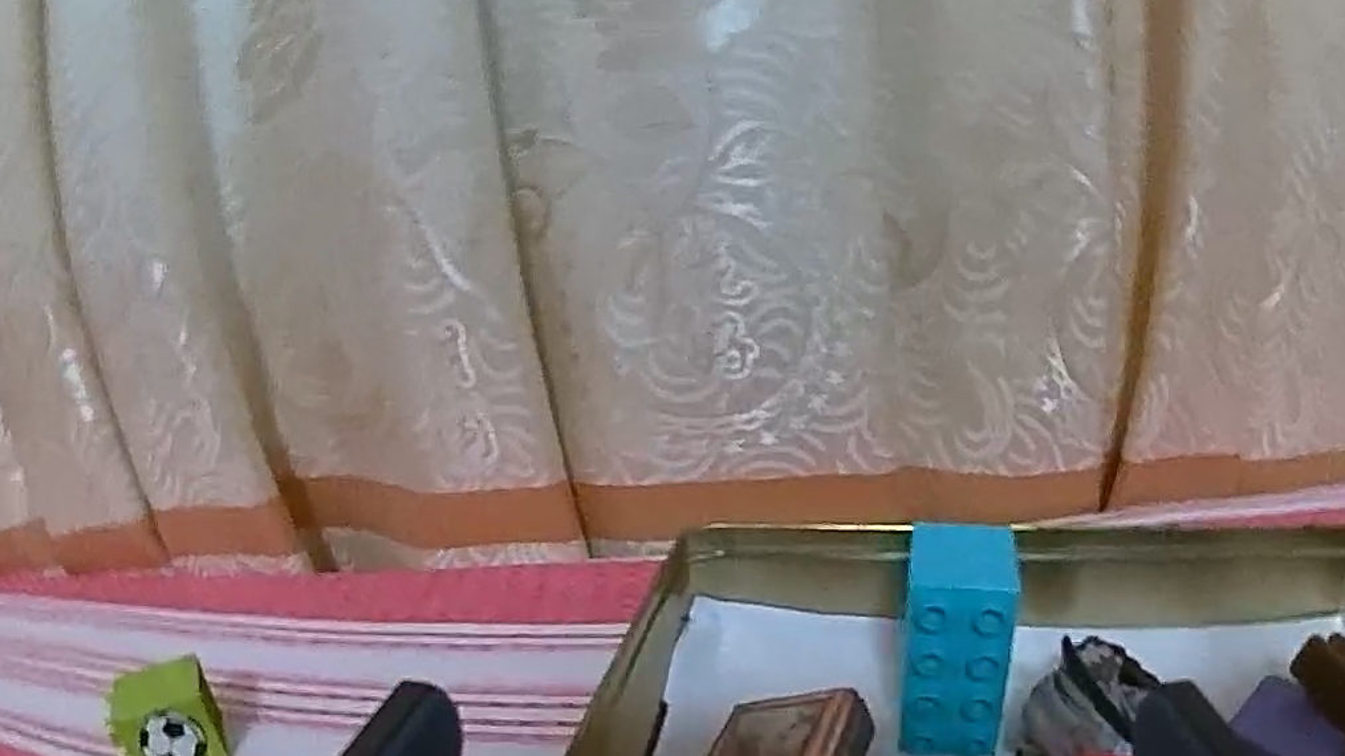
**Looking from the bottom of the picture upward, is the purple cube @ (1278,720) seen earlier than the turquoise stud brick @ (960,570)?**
yes

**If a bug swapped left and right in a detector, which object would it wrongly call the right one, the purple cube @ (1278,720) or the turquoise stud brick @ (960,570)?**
the turquoise stud brick

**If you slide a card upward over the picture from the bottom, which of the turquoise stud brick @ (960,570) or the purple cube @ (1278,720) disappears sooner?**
the purple cube

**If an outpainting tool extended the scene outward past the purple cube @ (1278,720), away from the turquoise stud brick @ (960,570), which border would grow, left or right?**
right

